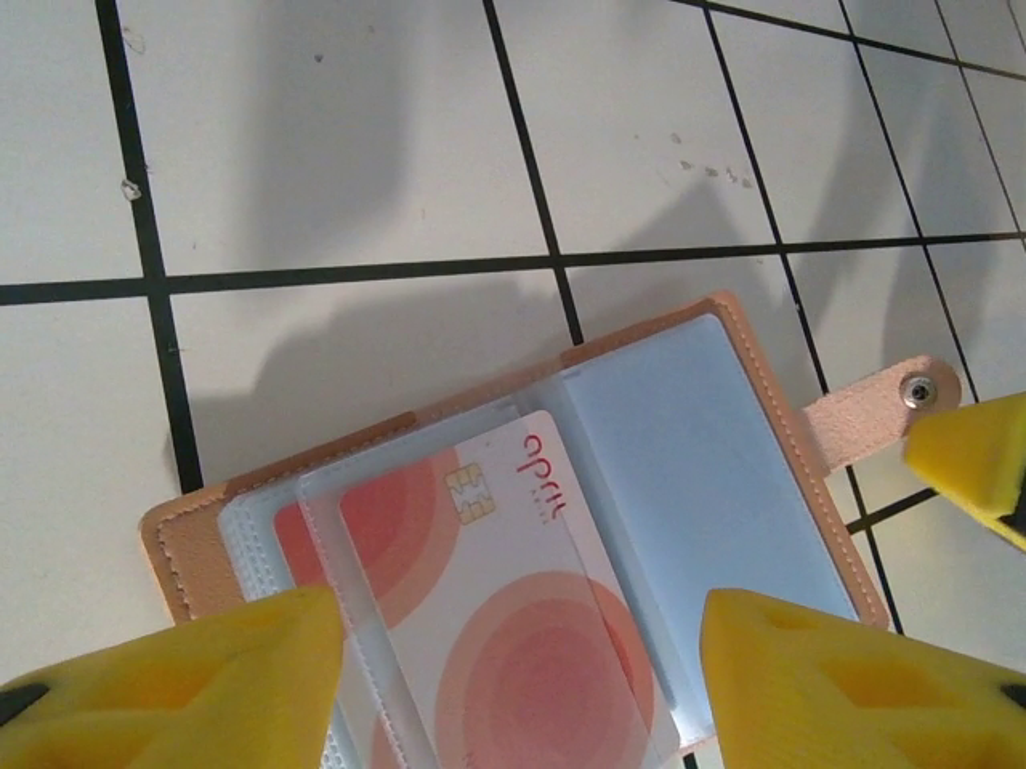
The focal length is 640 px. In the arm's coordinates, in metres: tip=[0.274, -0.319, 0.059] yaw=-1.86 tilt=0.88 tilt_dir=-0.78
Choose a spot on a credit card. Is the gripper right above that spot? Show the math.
Credit card: pixel (529, 643)
Spot straight below the gripper: (422, 607)
Gap right in the image ≈ 0.024 m
Gap up in the image ≈ -0.007 m
Image right, in the arm's axes = (cos(yaw), sin(yaw)) = (cos(-1.86), sin(-1.86)) = (-0.285, -0.958)
Image up, in the arm's axes = (-sin(yaw), cos(yaw)) = (0.958, -0.285)
Move = gap right · image right + gap up · image up = 0.024 · (-0.285, -0.958) + (-0.007) · (0.958, -0.285) = (-0.014, -0.021) m
Target = tip + move = (0.274, -0.319) + (-0.014, -0.021) = (0.260, -0.340) m
Length of the move = √((-0.014)² + (-0.021)²) = 0.025 m
Lined up (within 0.02 m)? 0.025 ≥ 0.02, so no
